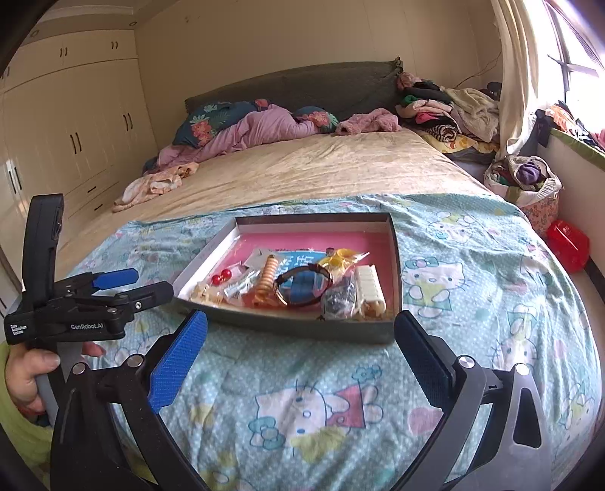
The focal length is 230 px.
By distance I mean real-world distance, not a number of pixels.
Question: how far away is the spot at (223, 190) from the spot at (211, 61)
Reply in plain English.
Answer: Estimated: 2.180 m.

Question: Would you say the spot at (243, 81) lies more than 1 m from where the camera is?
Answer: Yes

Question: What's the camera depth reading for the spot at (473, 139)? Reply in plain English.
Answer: About 1.144 m.

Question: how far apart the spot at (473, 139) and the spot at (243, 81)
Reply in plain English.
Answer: Approximately 2.109 m.

